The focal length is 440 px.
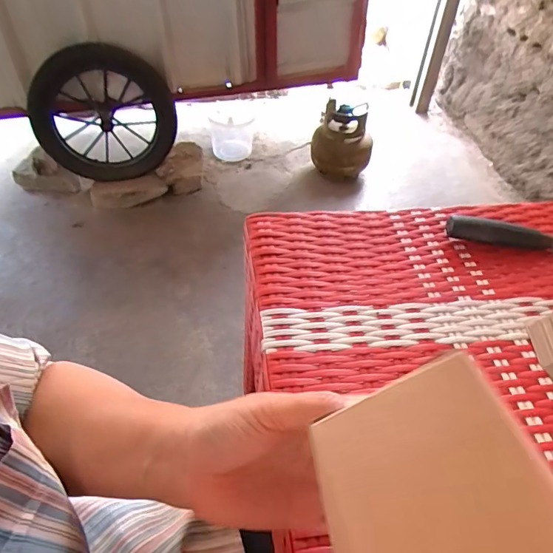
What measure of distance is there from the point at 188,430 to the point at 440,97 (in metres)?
2.519

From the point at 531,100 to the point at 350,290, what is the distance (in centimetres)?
186.2

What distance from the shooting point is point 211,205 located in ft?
5.252

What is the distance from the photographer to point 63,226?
5.074 ft

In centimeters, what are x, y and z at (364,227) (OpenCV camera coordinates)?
(9.7, -5.4, 48.3)

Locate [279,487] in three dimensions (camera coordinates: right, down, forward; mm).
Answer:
(1, 122, 254)

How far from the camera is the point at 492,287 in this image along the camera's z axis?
1.439 feet

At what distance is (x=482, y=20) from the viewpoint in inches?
83.26

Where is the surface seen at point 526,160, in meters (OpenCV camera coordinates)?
(1.027, -0.478, 1.808)

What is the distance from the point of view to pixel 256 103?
228.4cm

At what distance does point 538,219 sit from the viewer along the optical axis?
51.7 cm

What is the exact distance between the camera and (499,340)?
0.390 metres

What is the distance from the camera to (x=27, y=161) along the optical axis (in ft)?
5.151

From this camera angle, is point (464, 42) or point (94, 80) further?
point (464, 42)

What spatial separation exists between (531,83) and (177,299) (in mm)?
1645

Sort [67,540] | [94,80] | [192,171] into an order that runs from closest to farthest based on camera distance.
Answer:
[67,540], [94,80], [192,171]

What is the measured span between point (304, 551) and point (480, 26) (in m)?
2.513

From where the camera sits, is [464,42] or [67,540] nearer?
[67,540]

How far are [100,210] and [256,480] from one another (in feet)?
4.998

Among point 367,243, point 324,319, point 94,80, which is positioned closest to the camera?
point 324,319

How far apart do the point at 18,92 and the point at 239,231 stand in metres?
0.813

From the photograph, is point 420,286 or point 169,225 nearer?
point 420,286

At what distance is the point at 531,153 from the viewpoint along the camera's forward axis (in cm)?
178.2
